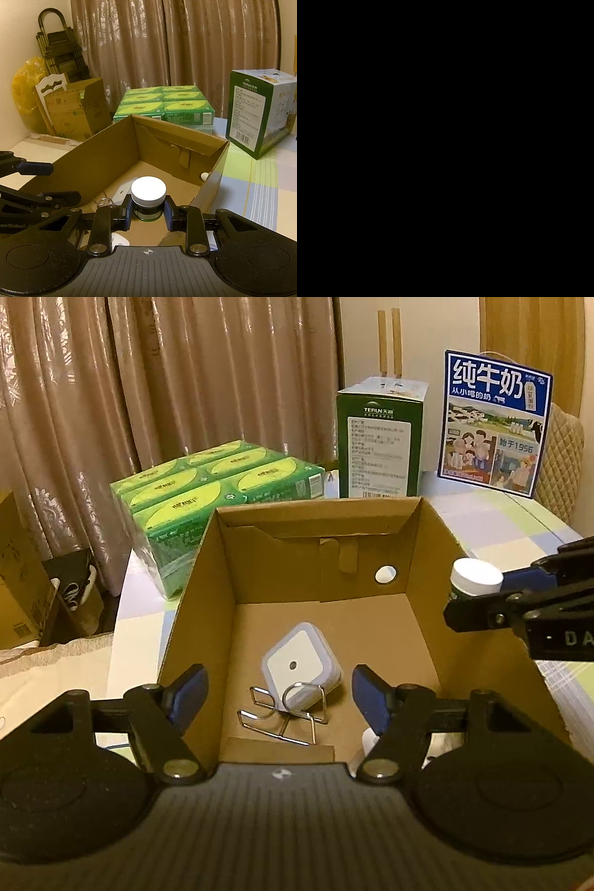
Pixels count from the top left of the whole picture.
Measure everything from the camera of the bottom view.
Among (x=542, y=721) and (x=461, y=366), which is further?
(x=461, y=366)

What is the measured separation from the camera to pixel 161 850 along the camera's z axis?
1.50 inches

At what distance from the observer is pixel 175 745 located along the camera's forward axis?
67 mm

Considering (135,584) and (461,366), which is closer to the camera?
(135,584)

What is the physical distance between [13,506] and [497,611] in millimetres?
1116

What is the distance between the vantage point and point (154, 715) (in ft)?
0.26

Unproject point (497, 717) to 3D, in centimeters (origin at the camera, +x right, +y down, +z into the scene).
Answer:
(5.7, 3.5, 8.0)

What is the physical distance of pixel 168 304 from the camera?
2.816 feet

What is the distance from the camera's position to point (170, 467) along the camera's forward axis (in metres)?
0.51

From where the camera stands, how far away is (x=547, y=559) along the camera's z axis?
15.9 cm

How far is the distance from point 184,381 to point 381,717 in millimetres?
1395

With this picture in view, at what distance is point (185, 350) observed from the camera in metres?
1.03

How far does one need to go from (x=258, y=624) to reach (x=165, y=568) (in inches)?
5.05

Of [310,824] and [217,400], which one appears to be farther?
[217,400]

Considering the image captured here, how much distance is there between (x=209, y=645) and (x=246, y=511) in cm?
13.3

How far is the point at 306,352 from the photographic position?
1.17 m

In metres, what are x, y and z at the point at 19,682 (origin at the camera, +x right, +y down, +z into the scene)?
(-0.682, 0.224, 0.618)
